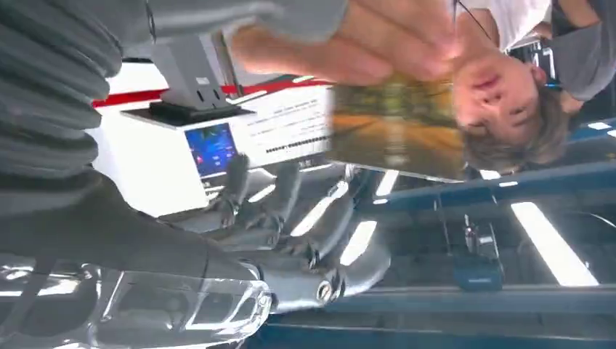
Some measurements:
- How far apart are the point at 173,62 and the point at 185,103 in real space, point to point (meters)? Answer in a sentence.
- The distance of the point at 173,62 from the point at 185,103 is about 0.20 meters.
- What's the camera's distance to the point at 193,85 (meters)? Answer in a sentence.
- Judging by eye, the point at 193,85 is 1.57 meters from the camera.
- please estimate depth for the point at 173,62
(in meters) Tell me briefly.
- The depth at the point at 173,62 is 1.52 meters.
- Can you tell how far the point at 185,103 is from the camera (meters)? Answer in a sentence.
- The camera sees the point at 185,103 at a depth of 1.54 meters.
